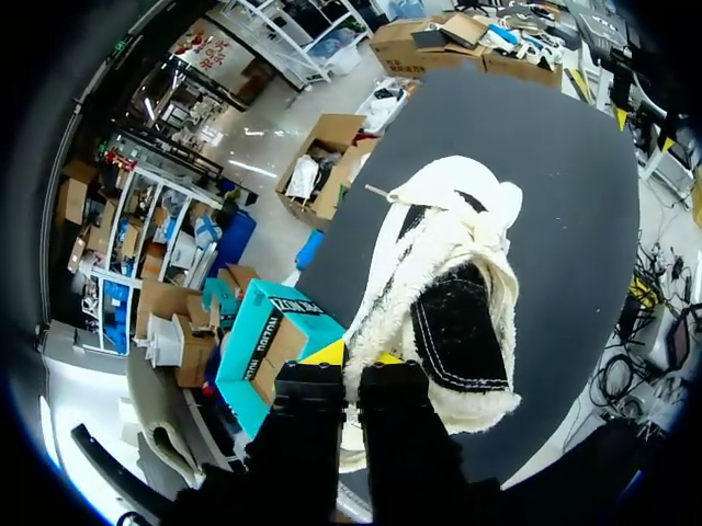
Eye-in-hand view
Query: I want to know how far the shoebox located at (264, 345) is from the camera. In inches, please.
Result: About 22.5 inches
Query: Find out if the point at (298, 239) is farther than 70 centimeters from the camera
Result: Yes
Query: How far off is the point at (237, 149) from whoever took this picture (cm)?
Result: About 301.2 centimeters
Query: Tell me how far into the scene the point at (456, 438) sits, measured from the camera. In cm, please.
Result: About 29.9 centimeters
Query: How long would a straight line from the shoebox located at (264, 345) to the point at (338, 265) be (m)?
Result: About 0.306 meters
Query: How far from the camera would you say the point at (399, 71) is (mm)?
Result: About 1369 millimeters
